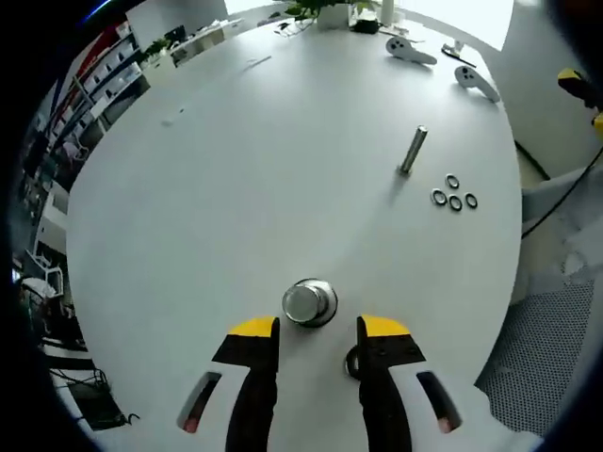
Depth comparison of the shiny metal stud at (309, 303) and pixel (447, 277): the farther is pixel (447, 277).
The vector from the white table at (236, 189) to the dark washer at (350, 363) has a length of 187 millimetres.
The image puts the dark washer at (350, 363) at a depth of 125 millimetres.
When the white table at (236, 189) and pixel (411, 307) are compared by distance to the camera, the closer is pixel (411, 307).
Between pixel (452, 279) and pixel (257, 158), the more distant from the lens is pixel (257, 158).
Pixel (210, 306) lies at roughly 146 millimetres from the camera.
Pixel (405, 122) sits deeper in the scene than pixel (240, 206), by 34 millimetres.
